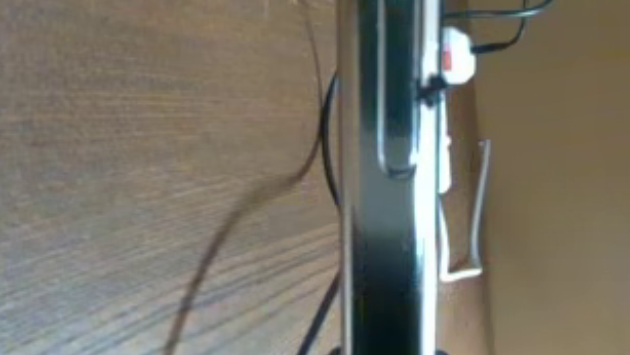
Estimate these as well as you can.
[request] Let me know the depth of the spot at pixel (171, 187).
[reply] Looks like 10.9in.
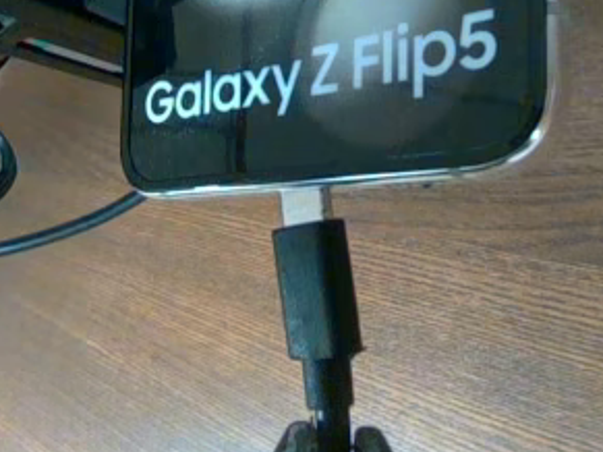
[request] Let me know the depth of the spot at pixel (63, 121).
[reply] Looks like 22.4in.
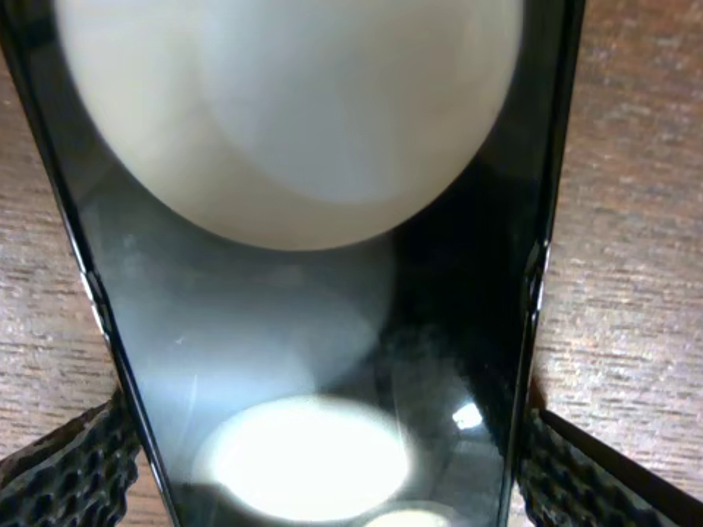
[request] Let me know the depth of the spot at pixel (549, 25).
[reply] Looks like 2.5in.
